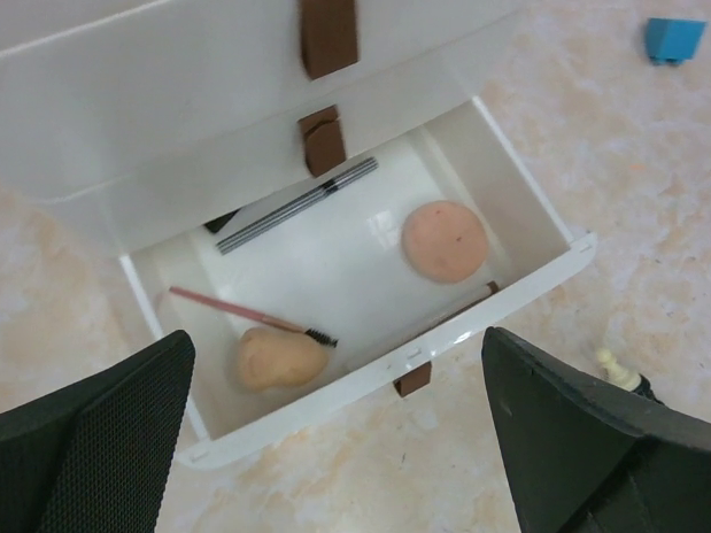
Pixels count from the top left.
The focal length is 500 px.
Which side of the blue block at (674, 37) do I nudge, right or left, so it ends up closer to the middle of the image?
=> right
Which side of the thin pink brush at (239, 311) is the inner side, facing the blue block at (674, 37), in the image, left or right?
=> right
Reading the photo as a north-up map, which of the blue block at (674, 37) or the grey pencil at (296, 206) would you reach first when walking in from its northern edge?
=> the blue block
